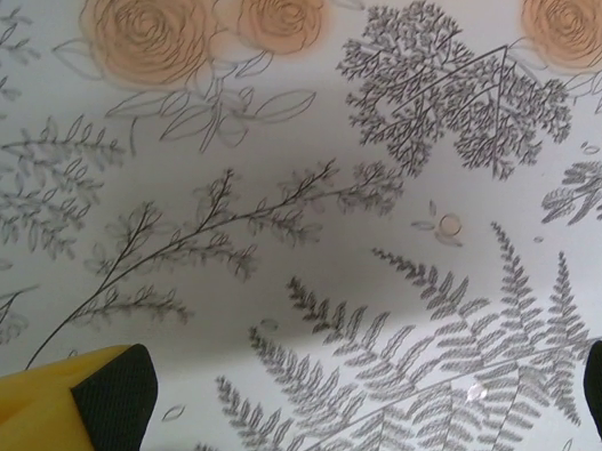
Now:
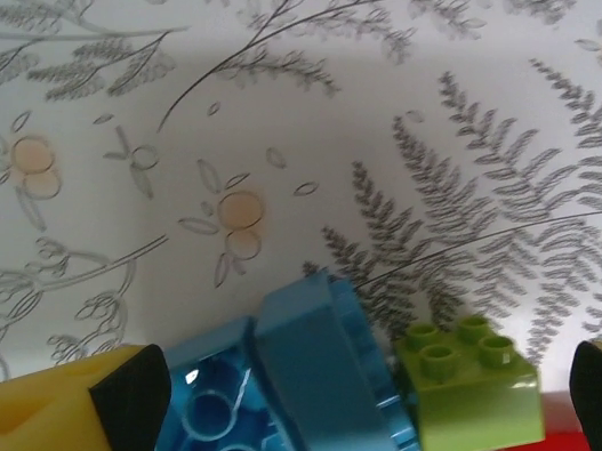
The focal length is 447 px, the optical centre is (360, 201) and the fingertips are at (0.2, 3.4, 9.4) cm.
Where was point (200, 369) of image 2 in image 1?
out of view
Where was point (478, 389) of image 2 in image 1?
out of view
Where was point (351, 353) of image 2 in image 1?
out of view
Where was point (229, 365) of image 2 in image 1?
out of view
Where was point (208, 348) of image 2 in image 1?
out of view
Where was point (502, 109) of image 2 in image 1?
[351, 299]
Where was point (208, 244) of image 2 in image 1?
out of view
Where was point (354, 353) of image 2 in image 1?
out of view
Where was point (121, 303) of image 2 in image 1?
out of view
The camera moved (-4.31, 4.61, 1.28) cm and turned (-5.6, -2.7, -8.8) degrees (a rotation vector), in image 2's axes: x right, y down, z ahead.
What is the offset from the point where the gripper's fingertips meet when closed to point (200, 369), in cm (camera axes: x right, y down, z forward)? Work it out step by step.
In image 1: out of view, so can't triangulate
Depth: about 11.3 cm
Right of the camera = (x - centre x) * depth / focal length = (200 - 360) * 11.3 / 447 = -4.0 cm
Down from the camera = (y - centre y) * depth / focal length = (369 - 201) * 11.3 / 447 = 4.2 cm
Offset = (right, down, depth) - fingertips = (-4.0, 4.2, 11.3) - (0.2, 3.4, 9.4) = (-4.2, 0.8, 1.9) cm
Between the fingers? maybe
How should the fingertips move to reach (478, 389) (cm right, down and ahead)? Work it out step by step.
In image 1: out of view, so can't triangulate
Depth: about 11.3 cm
Right of the camera = (x - centre x) * depth / focal length = (478 - 360) * 11.3 / 447 = 3.0 cm
Down from the camera = (y - centre y) * depth / focal length = (389 - 201) * 11.3 / 447 = 4.8 cm
Offset = (right, down, depth) - fingertips = (3.0, 4.8, 11.3) - (0.2, 3.4, 9.4) = (2.8, 1.4, 1.9) cm
Between the fingers? no
